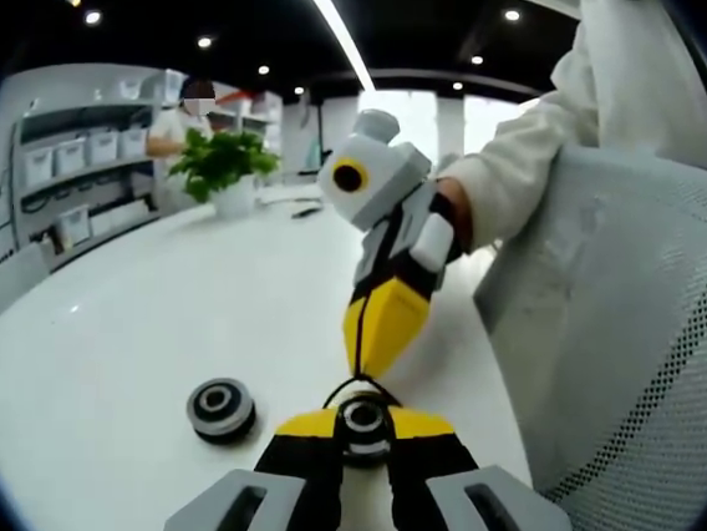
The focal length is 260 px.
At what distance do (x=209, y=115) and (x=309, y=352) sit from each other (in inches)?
134.46

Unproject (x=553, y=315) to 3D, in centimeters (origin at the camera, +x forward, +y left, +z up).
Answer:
(17.1, -16.5, -3.8)

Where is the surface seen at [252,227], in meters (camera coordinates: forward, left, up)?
(0.605, 0.245, 0.095)

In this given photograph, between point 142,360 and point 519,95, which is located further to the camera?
point 519,95

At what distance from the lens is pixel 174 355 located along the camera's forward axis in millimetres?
180

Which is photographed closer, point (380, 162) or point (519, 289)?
point (380, 162)

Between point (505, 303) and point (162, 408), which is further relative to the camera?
point (505, 303)

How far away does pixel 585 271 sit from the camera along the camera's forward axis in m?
0.146

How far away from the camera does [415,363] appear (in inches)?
6.95

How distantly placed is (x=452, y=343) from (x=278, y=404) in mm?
139

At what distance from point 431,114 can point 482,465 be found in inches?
220.33

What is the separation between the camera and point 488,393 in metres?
0.142

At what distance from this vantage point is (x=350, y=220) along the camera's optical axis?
0.696ft

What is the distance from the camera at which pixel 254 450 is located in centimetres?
11.0

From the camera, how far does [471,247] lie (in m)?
0.221

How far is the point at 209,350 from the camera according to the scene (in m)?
0.190

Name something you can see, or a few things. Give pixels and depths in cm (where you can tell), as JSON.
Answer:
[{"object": "thin black rubber ring", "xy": [354, 382]}, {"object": "small round silver metal wheel", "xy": [364, 418], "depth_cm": 11.6}, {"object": "green potted plant", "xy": [217, 166], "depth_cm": 66.3}]

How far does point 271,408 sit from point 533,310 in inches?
8.89
